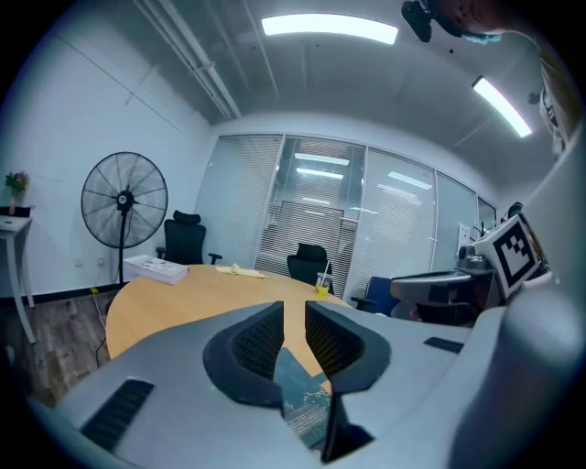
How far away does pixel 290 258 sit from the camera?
121.5cm

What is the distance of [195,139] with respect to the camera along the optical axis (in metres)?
1.549

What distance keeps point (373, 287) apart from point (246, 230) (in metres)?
1.507

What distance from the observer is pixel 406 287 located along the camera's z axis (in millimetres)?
130

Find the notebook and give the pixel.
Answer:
(307, 396)

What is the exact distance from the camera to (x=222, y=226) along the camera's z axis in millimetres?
1630

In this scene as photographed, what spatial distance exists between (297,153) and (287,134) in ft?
1.056

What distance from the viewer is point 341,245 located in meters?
1.465

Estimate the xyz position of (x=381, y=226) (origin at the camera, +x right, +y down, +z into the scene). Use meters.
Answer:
(0.985, -0.077, 1.390)

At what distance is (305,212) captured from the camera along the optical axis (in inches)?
60.64

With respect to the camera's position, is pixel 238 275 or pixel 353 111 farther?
pixel 353 111

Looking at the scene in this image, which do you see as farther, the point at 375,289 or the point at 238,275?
the point at 375,289

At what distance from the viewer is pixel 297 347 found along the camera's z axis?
0.308 metres

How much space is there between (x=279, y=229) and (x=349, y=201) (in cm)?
85.3

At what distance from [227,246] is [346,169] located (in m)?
1.721

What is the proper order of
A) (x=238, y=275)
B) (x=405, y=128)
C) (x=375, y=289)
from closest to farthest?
(x=238, y=275) → (x=375, y=289) → (x=405, y=128)

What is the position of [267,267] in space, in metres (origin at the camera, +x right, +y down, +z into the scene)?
(-0.293, 0.397, 1.550)

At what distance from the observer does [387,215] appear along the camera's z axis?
1.385 m
